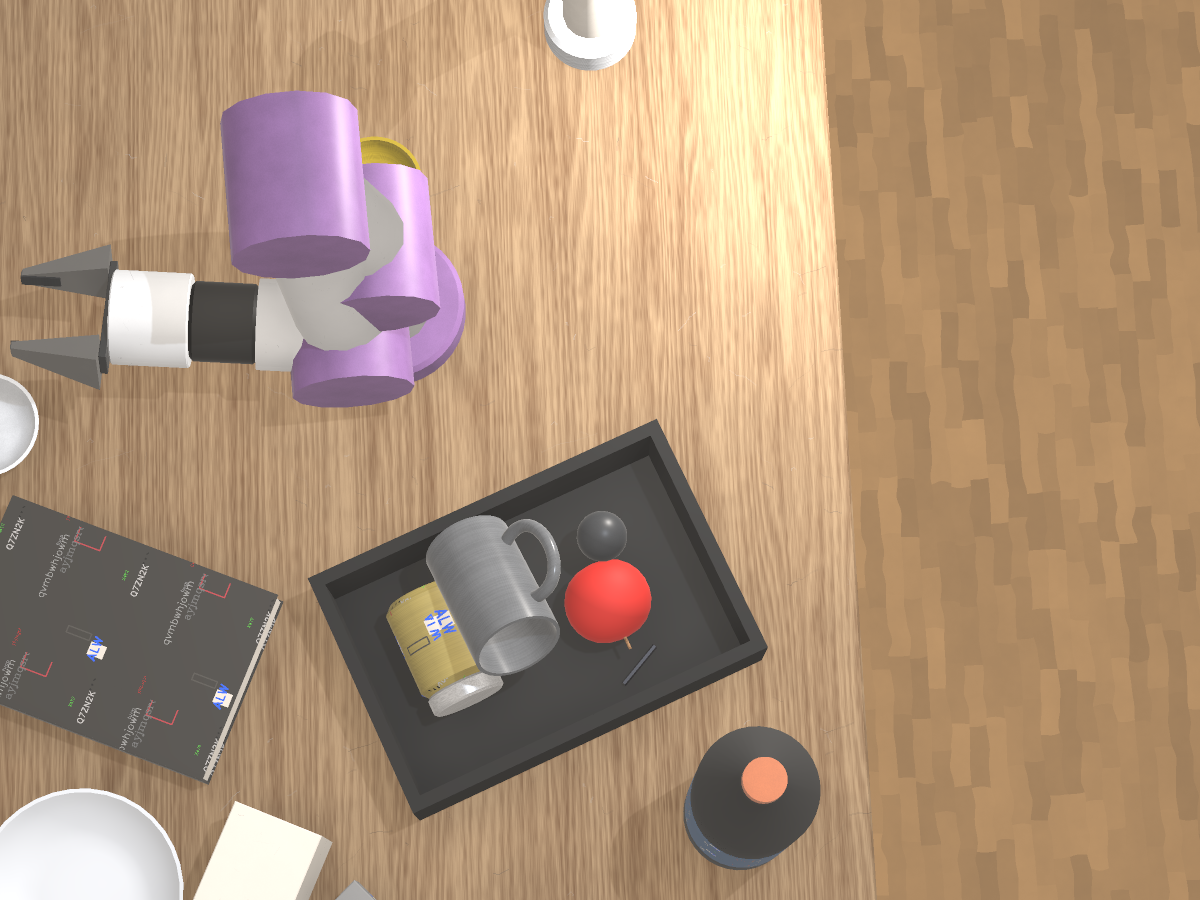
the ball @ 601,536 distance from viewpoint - 190 cm
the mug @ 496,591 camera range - 183 cm
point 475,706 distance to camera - 194 cm
